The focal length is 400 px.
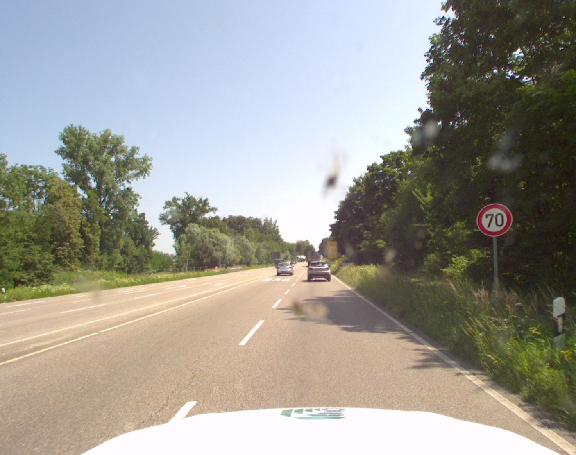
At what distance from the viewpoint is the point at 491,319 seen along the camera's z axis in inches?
240

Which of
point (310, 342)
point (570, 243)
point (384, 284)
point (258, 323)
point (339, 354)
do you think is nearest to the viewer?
point (339, 354)

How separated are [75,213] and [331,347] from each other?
5924 centimetres

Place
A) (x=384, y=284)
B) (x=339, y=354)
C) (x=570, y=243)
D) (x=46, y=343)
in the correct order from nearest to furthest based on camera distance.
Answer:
(x=339, y=354) → (x=46, y=343) → (x=384, y=284) → (x=570, y=243)

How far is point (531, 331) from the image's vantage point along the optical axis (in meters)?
5.25

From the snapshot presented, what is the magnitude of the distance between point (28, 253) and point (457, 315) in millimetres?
51277

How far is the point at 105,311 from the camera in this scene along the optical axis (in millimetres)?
15360

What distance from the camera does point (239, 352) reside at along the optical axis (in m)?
6.84

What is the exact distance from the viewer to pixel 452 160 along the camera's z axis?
40.8 ft

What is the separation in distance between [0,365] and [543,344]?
25.6 ft

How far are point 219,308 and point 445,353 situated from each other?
29.5 feet

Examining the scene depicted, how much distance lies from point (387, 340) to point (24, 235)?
161 ft

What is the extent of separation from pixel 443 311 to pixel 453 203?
5.09 metres

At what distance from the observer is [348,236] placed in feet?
256

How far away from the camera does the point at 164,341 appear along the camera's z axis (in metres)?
8.01

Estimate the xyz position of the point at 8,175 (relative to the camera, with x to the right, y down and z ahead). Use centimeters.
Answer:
(-2749, -491, 4140)

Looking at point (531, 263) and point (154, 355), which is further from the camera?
point (531, 263)

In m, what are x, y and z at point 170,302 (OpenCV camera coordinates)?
(-4.90, 3.19, 16.88)

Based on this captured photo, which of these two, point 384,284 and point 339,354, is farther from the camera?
point 384,284

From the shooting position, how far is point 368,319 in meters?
10.2

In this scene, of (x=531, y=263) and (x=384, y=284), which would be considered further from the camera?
(x=531, y=263)

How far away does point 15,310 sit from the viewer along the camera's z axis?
20175mm

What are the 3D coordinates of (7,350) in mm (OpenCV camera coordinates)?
(-5264, 2314, 7630)
